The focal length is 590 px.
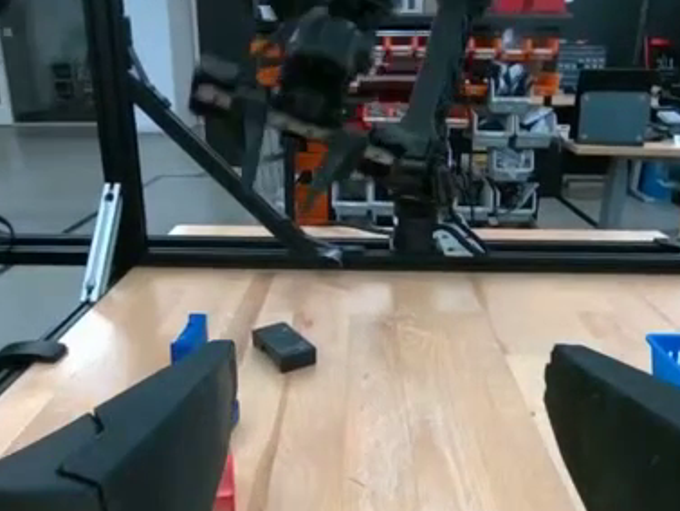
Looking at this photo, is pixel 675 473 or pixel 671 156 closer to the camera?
pixel 675 473

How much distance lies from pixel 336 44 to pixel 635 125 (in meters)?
1.987

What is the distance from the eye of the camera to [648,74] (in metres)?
2.054

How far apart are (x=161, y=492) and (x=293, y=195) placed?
2.674 metres

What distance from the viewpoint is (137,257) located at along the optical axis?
2.427 feet

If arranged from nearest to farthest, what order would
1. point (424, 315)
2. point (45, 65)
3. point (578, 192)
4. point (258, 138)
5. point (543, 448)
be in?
point (543, 448) < point (258, 138) < point (424, 315) < point (578, 192) < point (45, 65)

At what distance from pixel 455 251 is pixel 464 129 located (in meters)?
1.614

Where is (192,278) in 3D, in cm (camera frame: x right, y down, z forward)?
(-17.8, 2.8, 70.1)

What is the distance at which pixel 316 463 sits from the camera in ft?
1.279

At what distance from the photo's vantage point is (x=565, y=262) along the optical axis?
72.4 centimetres

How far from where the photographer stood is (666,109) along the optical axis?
2.705 m

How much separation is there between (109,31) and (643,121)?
6.485ft

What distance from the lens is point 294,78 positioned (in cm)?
45.7

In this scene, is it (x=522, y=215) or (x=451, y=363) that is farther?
(x=522, y=215)

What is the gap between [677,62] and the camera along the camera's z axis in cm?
447.0

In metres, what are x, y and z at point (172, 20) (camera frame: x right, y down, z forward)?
(-1.360, -1.897, 4.712)

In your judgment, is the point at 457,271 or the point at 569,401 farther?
the point at 457,271

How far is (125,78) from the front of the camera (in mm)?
667

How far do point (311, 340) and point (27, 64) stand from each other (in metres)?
5.369

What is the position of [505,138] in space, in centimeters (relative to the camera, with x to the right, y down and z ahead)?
(62.1, -43.9, 220.3)

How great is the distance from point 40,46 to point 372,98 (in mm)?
3839

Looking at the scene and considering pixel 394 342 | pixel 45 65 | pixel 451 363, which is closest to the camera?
pixel 451 363

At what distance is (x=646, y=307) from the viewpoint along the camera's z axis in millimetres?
625
